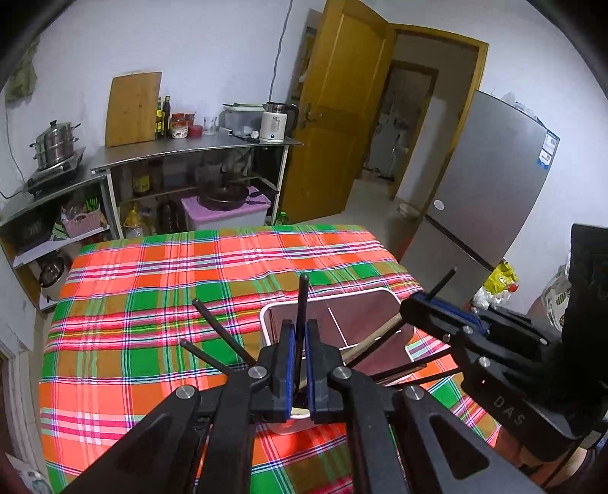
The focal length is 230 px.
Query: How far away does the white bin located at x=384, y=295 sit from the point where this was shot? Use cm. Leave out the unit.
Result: 25.0
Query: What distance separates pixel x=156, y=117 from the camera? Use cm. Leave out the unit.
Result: 96.5
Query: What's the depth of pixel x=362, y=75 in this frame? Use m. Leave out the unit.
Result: 1.292
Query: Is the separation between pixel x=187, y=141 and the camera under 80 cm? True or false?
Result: False.
